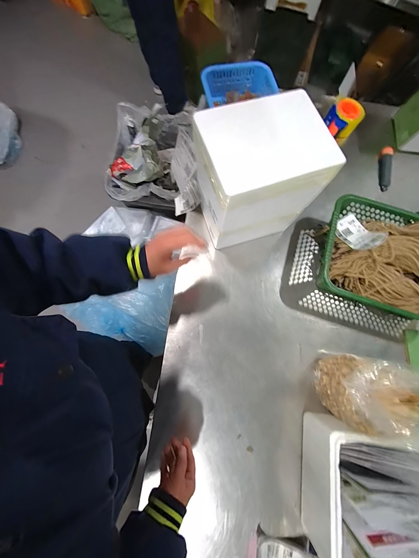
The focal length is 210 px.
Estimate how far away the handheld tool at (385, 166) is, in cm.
69.7
